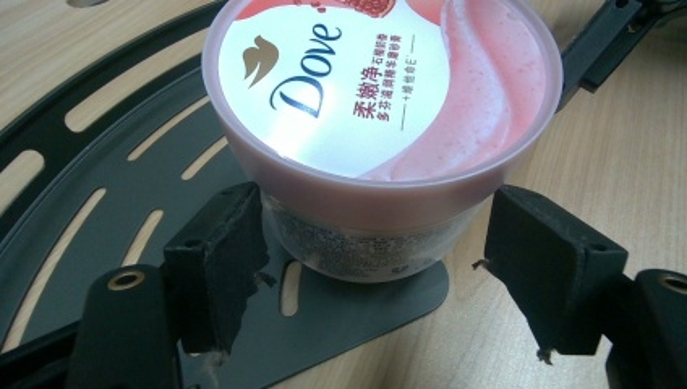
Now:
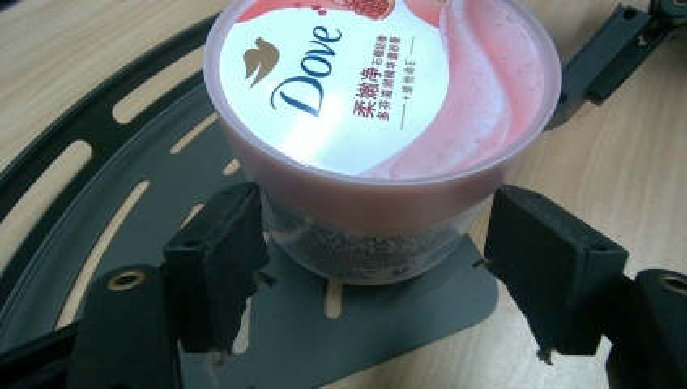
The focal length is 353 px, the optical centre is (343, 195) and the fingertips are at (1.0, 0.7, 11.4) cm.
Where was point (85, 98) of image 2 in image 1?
[36, 104]
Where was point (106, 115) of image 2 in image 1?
[58, 124]
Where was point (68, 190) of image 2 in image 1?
[19, 201]
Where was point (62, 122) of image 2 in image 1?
[10, 130]
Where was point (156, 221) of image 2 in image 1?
[113, 228]
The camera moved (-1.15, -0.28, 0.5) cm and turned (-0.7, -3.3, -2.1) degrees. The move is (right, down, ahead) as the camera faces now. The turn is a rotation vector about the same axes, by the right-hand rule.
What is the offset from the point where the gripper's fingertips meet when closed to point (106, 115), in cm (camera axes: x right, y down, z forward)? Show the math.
Match in image 1: (58, 124)
Lens distortion: small
Corrected for the turn = (58, 124) rotated by (0.7, 3.3, 2.1) degrees = (92, 113)
Disparity in x = 92 − 106 = -14 px
Pixels from centre = 92 − 343 = -251 px
Depth = (focal length × move right − pixels from centre × move ahead) ÷ disparity = (353 × (-1.15) − (-251) × 0.5) ÷ (-14) = (-405.95 − (-125.5)) ÷ (-14) = -280.45 ÷ (-14) = 20.0 cm
Right of the camera ≈ -13.6 cm
Down from the camera ≈ -4.5 cm
From the fingertips = (right, down, depth) − fingertips = (-13.6, -4.5, 20.0) − (1.0, 0.7, 11.4) = (-14.6, -5.2, 8.6) cm
If I closed now, would that point be between the fingertips? no
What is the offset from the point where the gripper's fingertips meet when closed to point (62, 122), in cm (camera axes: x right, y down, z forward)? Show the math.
Match in image 1: (10, 130)
Lens distortion: small
Corrected for the turn = (10, 130) rotated by (0.7, 3.3, 2.1) degrees = (48, 118)
Disparity in x = 48 − 62 = -14 px
Pixels from centre = 48 − 343 = -295 px
Depth = (focal length × move right − pixels from centre × move ahead) ÷ disparity = (353 × (-1.15) − (-295) × 0.5) ÷ (-14) = (-405.95 − (-147.5)) ÷ (-14) = -258.45 ÷ (-14) = 18.5 cm
Right of the camera ≈ -14.9 cm
Down from the camera ≈ -3.8 cm
From the fingertips = (right, down, depth) − fingertips = (-14.9, -3.8, 18.5) − (1.0, 0.7, 11.4) = (-15.9, -4.5, 7.1) cm
If I closed now, would that point be between the fingertips? no
